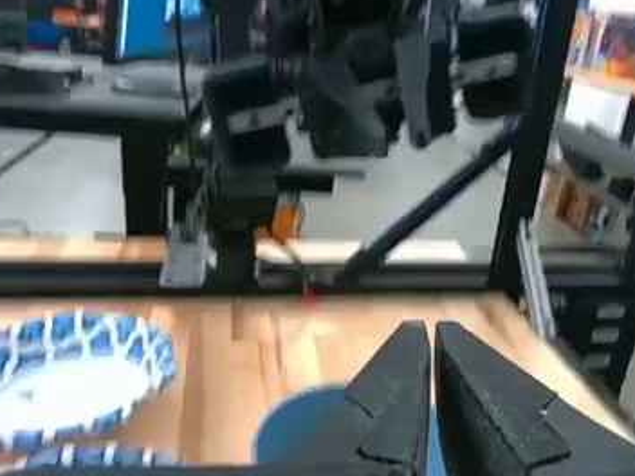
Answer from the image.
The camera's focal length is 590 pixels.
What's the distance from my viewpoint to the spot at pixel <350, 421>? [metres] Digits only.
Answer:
0.067
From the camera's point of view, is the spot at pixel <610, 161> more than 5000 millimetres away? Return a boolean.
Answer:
False
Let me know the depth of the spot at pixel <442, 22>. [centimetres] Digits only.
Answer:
32.0
